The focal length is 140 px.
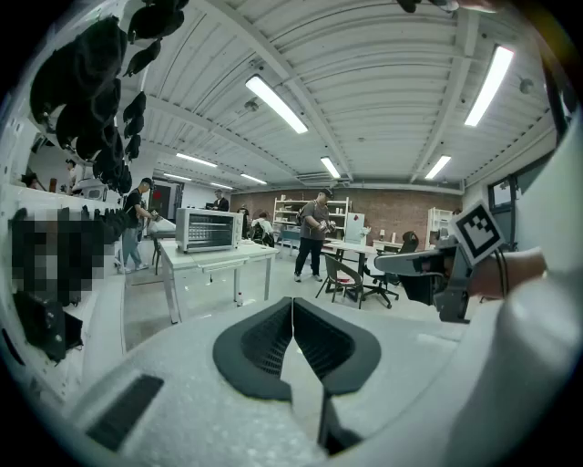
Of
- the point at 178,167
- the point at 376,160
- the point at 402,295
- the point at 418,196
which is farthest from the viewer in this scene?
the point at 178,167

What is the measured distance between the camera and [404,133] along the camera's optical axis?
181.1cm

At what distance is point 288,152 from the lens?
347.9 cm

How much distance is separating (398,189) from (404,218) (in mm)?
996

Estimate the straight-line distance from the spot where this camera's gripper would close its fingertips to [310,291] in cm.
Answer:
210.7

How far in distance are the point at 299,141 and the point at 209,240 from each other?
3.049 m

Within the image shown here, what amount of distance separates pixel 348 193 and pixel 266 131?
3.381 metres

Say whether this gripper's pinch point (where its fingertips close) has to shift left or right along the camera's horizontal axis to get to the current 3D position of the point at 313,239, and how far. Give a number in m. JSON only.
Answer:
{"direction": "right", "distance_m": 0.369}

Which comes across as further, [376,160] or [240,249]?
[376,160]

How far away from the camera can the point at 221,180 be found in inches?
206.27

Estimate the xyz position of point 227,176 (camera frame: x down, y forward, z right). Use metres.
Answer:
(-2.215, 5.101, -2.603)

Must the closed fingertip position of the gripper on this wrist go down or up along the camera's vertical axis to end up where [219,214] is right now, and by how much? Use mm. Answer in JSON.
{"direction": "up", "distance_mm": 162}

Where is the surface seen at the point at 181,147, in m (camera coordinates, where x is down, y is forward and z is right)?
(-2.413, 2.985, -3.158)

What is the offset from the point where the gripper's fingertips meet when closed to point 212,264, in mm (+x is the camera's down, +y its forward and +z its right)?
(121, 550, -423)

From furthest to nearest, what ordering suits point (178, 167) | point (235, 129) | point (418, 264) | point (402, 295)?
point (178, 167), point (235, 129), point (402, 295), point (418, 264)

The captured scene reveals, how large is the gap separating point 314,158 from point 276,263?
3.049m

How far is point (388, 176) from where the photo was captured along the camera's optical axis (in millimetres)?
3792

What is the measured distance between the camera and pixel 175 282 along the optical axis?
557mm

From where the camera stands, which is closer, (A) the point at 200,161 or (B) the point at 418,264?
(B) the point at 418,264

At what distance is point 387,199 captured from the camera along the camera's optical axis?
4.004 meters

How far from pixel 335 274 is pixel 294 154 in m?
3.374

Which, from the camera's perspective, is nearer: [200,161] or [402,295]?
[402,295]

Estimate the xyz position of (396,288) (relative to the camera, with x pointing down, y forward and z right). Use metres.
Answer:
(1.079, 2.097, 1.963)

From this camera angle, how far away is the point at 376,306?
5.295ft

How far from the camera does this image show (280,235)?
3.684 metres

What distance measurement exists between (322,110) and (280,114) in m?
0.779

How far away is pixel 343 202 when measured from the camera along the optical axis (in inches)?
168.42
